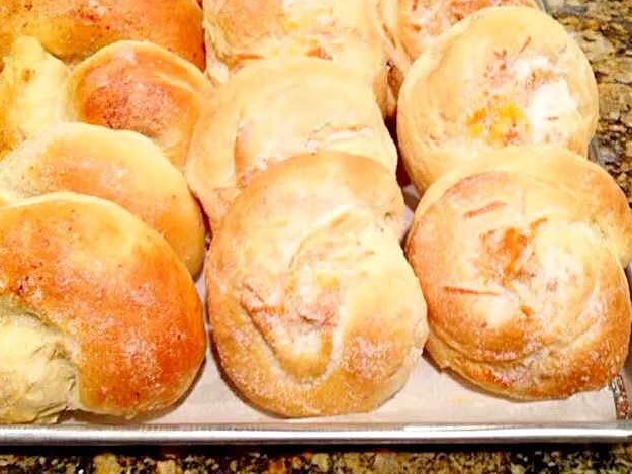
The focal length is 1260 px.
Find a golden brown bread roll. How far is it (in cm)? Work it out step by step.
Location: (314, 287)
Edges: (314, 414), (319, 152)
Span in the image = sqrt((319 - 314)^2 + (414 - 152)^2) = 262 px
Actual span: about 11.7 cm
Depth = focal length * actual span / span in the image = 1260 * 11.7 / 262 = 56.3 cm
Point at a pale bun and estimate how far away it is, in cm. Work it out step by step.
Location: (281, 125)
Edges: (188, 158), (372, 95)
Span in the image = sqrt((372 - 188)^2 + (158 - 95)^2) = 194 px
Actual span: about 9.5 cm
Depth = focal length * actual span / span in the image = 1260 * 9.5 / 194 = 61.7 cm
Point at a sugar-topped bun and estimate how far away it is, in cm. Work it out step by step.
Location: (525, 272)
Edges: (503, 149), (549, 397)
Span in the image = sqrt((549 - 503)^2 + (397 - 149)^2) = 252 px
Actual span: about 11.3 cm
Depth = focal length * actual span / span in the image = 1260 * 11.3 / 252 = 56.5 cm
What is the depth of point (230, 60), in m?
0.672
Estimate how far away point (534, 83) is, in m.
0.619
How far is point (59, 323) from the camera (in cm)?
55.3
